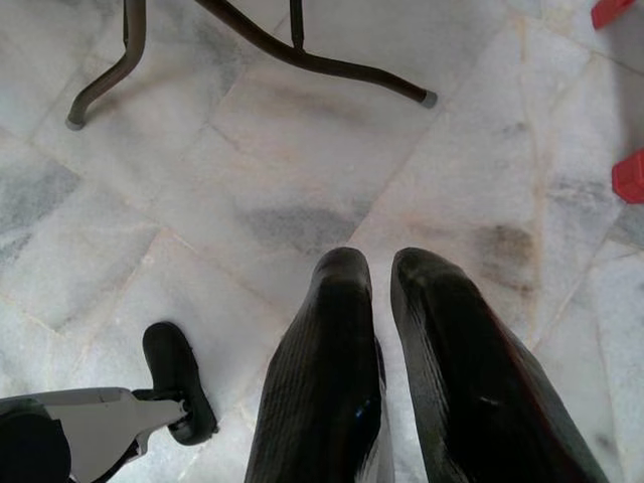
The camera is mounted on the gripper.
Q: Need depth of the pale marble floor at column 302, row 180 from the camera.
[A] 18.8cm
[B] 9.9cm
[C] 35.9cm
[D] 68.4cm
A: D
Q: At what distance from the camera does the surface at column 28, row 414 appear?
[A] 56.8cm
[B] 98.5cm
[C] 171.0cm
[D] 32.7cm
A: D
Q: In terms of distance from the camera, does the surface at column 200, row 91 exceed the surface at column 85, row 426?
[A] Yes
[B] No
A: A
